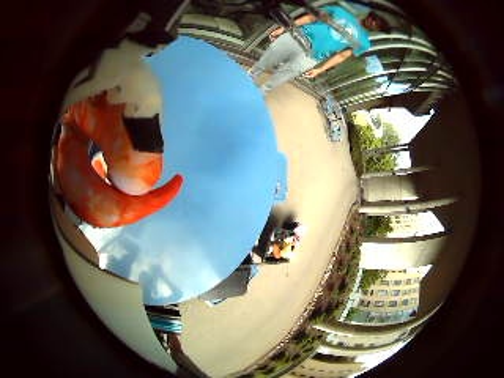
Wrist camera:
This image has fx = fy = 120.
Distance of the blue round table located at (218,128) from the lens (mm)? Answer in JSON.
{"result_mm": 372}
